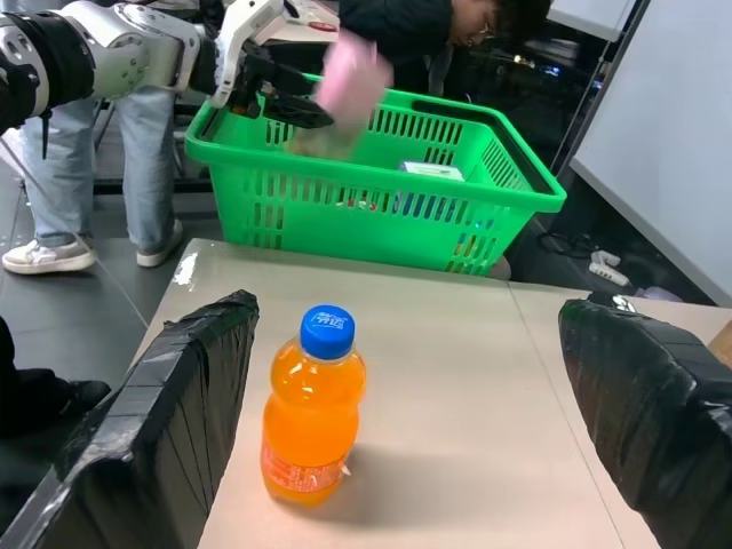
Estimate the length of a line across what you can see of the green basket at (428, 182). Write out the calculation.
Actual span ≈ 40.0 cm
Endpoints: (187, 151), (563, 200)
Apparent span = √((563 - 187)² + (200 - 151)²) = 379 px
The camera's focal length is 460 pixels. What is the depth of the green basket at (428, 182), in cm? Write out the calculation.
Distance = focal length × actual span / apparent span = 460 × 40.0 / 379 = 48.5 cm
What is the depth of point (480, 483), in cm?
34.5
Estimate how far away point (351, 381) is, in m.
0.252
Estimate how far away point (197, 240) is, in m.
0.530
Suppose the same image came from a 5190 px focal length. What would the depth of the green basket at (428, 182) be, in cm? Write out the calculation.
Distance = focal length × actual span / apparent span = 5190 × 40.0 / 379 = 547.8 cm
